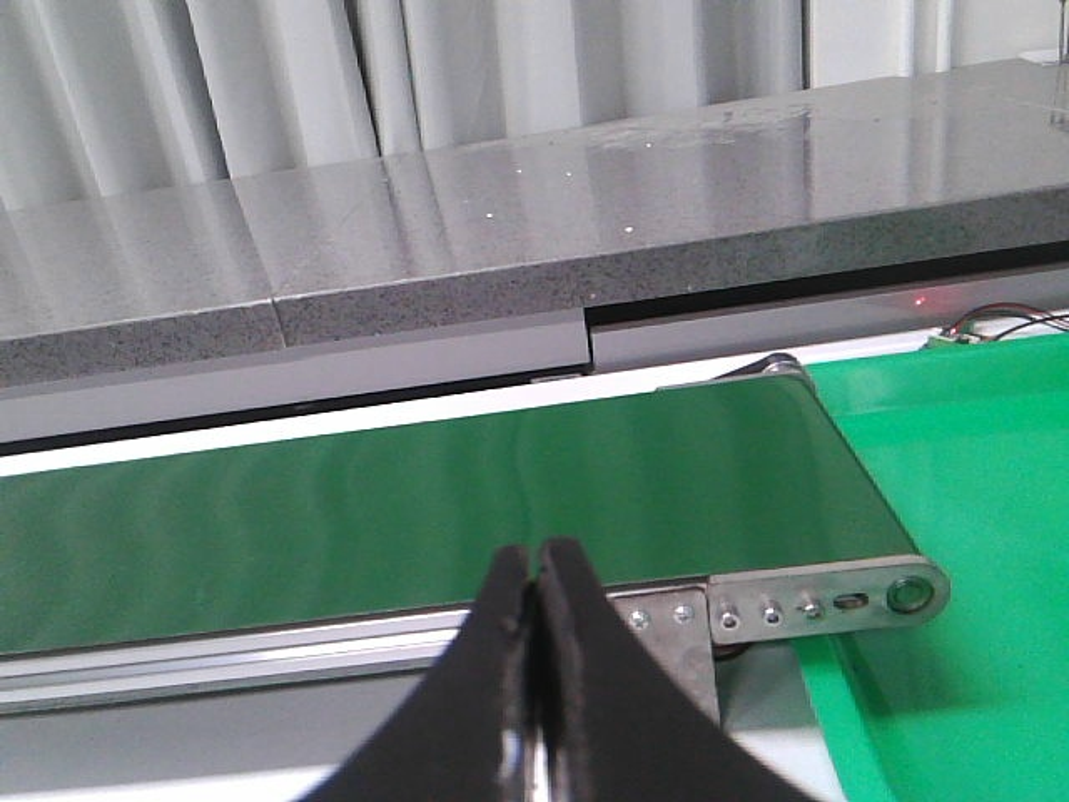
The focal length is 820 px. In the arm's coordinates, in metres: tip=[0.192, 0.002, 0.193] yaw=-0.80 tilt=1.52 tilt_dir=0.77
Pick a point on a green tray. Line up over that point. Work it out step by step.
Green tray: pixel (947, 709)
Spot straight below the gripper: below the picture
Gap right in the picture ≈ 0.129 m
Gap up in the picture ≈ 0.141 m
Picture right, in the arm's axes = (cos(yaw), sin(yaw)) = (cos(-0.80), sin(-0.80)) = (0.697, -0.717)
Picture up, in the arm's axes = (-sin(yaw), cos(yaw)) = (0.717, 0.697)
Move = gap right · picture right + gap up · picture up = 0.129 · (0.697, -0.717) + 0.141 · (0.717, 0.697) = (0.191, 0.006) m
New position = tip + move = (0.192, 0.002) + (0.191, 0.006) = (0.383, 0.008) m
Distance to move = √(0.191² + 0.006²) = 0.191 m
Lined up before the move (within 0.02 m)? 0.191 ≥ 0.02, so no
